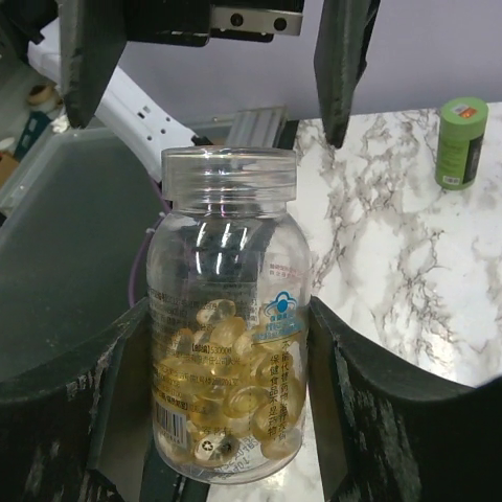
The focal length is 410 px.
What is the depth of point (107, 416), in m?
0.087
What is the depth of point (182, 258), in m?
0.107
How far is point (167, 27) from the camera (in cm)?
18.6
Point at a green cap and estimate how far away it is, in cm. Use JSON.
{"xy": [463, 115], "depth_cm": 46.0}
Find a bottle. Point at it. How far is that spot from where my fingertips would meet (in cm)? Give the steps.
Where the fingertips would meet: at (232, 307), depth ≈ 14.9 cm
Bottle: at (229, 266), depth ≈ 10.5 cm
Forward = object depth − fingertip depth = 10.5 − 14.9 = -4.4 cm
Right of the fingertips ≈ 0.1 cm
Down from the fingertips ≈ -1.6 cm
Total distance = √(forward² + right² + down²) = √((-4.4)² + 0.1² + (-1.6)²) = 4.7 cm
